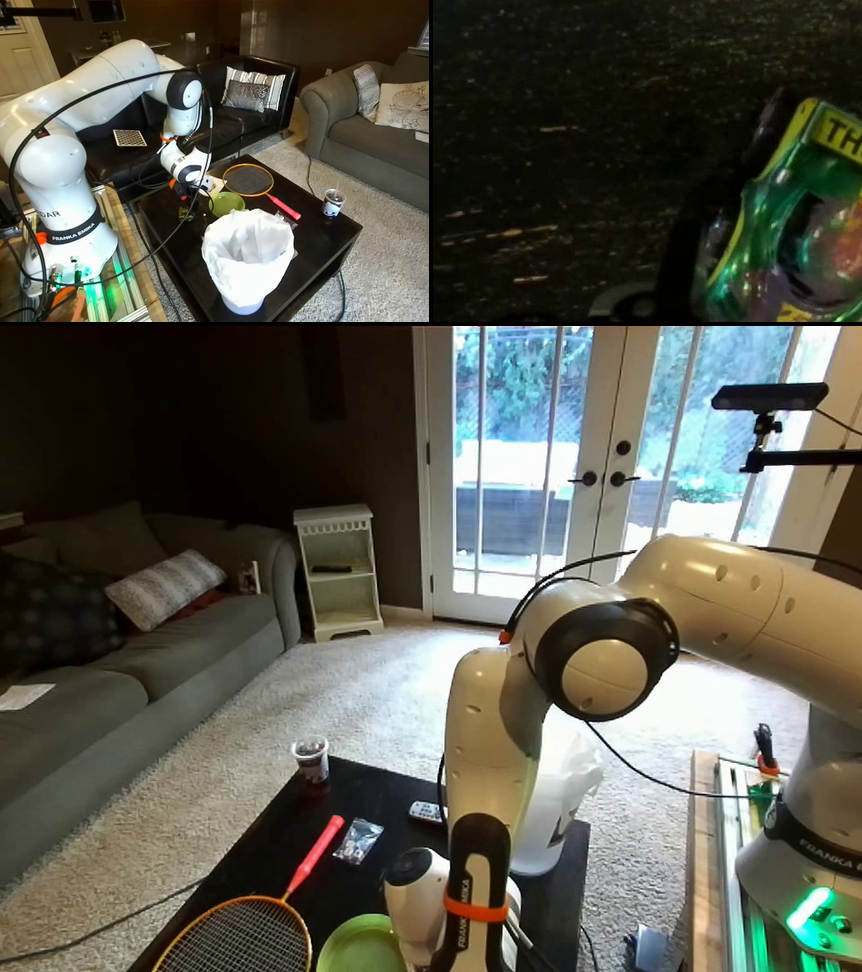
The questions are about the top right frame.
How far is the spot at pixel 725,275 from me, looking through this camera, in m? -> 0.185 meters
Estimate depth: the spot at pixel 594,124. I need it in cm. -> 21.7 centimeters
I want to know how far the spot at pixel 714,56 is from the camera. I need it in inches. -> 8.4 inches
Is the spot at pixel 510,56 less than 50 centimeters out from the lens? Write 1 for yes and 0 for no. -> 1
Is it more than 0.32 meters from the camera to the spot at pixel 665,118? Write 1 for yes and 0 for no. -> 0
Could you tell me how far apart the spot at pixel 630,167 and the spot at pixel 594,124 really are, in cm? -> 1.8 centimeters
